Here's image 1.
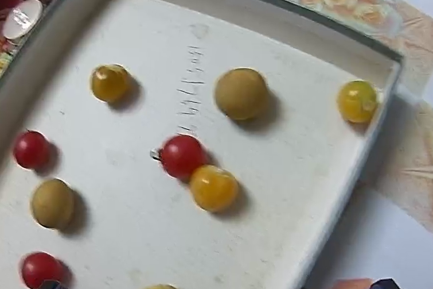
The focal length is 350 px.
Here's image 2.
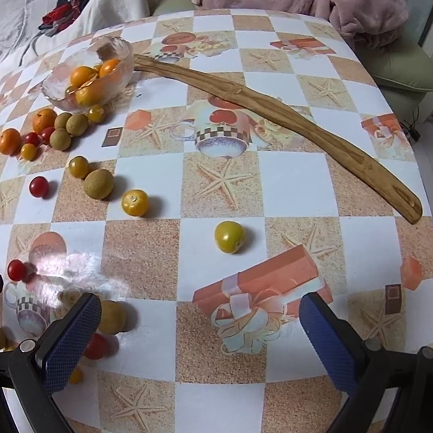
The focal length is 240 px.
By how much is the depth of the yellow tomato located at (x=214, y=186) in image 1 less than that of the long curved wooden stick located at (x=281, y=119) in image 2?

0.033 m.

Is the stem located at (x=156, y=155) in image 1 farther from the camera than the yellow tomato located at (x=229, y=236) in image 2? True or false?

True.

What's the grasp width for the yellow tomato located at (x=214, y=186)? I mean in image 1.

0.024 m.

